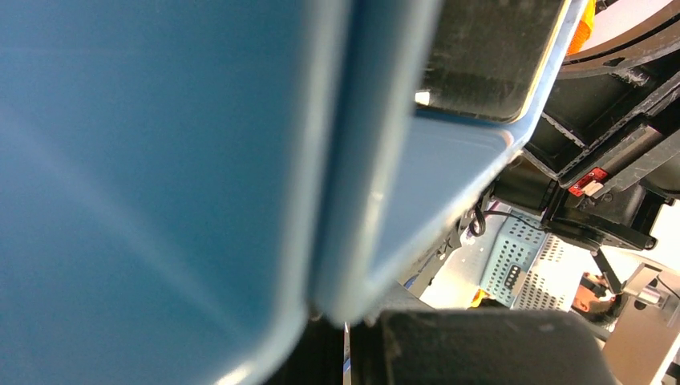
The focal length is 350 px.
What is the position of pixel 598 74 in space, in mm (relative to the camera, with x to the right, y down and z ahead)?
(131, -62, 178)

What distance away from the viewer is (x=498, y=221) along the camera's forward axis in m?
0.680

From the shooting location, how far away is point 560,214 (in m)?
0.342

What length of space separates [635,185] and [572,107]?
19.3cm

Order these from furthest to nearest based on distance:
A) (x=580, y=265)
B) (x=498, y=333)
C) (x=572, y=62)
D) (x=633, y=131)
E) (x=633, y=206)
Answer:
(x=580, y=265), (x=633, y=206), (x=572, y=62), (x=633, y=131), (x=498, y=333)

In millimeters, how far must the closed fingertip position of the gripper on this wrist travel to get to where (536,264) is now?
683

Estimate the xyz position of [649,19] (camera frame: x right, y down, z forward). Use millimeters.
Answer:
(168, -96, 190)

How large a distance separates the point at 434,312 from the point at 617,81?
0.212m

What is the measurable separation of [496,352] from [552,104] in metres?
0.211

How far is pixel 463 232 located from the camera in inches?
15.47

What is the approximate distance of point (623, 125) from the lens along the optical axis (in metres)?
0.181

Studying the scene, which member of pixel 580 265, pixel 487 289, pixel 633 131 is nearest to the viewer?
pixel 633 131

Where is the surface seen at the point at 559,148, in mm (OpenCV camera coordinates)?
(130, -27, 208)

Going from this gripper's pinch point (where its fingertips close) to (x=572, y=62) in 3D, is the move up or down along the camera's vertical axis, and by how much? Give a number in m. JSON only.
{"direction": "up", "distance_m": 0.093}

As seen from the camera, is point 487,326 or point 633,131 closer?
point 487,326

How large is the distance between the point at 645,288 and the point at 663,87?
889 mm

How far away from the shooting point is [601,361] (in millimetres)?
30

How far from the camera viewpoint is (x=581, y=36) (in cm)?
29.5

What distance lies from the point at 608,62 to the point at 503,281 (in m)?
0.689

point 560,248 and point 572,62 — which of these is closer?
point 572,62

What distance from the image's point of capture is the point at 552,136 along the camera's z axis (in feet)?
0.679

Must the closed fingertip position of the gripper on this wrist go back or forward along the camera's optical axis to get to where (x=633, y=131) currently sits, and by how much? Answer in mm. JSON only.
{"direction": "forward", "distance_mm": 25}

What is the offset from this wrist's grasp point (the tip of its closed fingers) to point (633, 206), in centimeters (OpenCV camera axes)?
(26.9, -0.6, 17.0)

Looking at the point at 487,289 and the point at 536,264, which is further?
the point at 487,289

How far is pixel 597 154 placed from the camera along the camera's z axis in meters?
0.188

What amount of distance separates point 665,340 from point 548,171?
898 millimetres

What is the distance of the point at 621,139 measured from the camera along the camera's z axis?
179 mm
